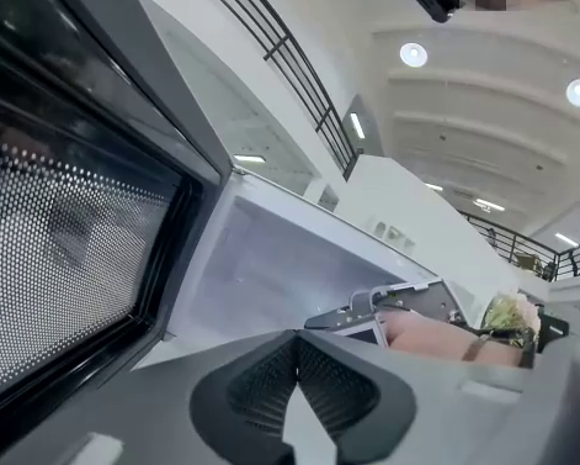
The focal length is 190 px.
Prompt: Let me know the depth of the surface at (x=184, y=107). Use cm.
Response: 8.4 cm

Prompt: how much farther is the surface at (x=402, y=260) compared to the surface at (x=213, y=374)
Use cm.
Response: 17.2 cm

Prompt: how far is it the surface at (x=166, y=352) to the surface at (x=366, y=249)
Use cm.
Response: 29.0 cm

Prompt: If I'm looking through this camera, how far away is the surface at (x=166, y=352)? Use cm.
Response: 18.5 cm

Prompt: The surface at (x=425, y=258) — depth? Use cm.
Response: 241.3 cm

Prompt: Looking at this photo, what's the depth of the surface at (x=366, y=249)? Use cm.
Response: 23.1 cm

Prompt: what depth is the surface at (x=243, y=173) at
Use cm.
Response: 21.2 cm

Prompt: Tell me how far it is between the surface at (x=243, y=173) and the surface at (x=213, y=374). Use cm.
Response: 19.9 cm

